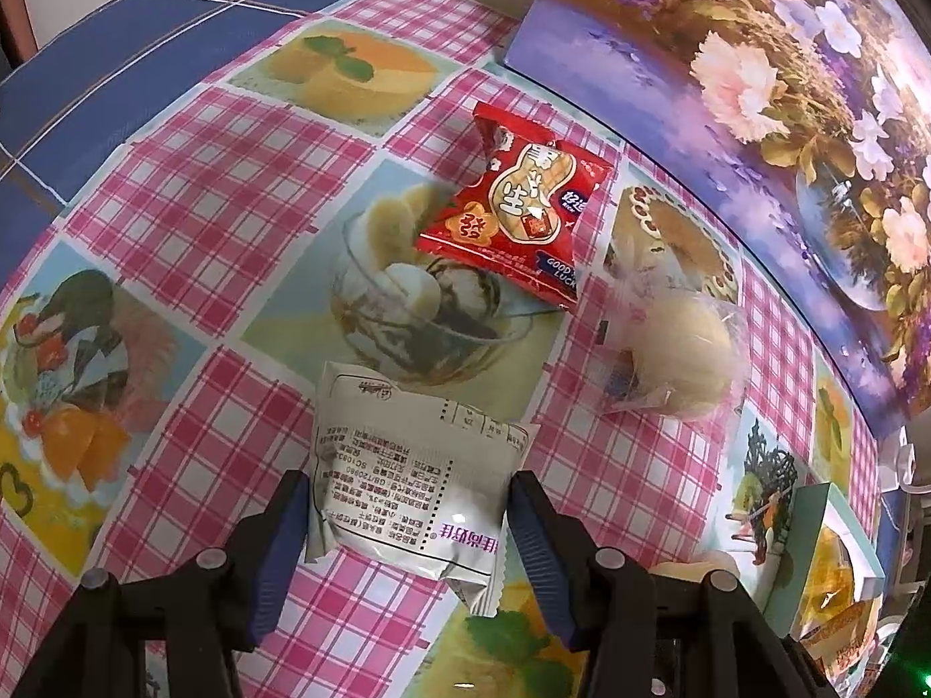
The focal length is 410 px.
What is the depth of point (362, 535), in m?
0.11
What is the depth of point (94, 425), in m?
0.13
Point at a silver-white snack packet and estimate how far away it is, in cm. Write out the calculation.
Position in the image: (409, 474)
Edge pixels: (311, 456), (503, 518)
Size in the image = √((503 - 311)² + (518 - 456)²) = 202 px
Physical size ≈ 5.9 cm
Distance = focal length × physical size / size in the image = 410 × 5.9 / 202 = 12.0 cm
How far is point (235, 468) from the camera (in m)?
0.14
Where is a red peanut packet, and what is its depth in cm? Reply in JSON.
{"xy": [509, 223], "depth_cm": 15.6}
